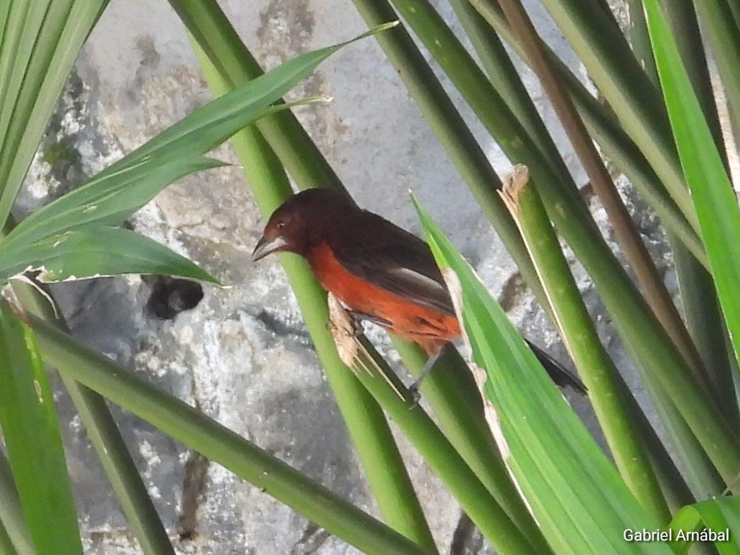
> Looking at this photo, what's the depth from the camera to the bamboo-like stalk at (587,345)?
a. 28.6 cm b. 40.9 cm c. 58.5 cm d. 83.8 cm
c
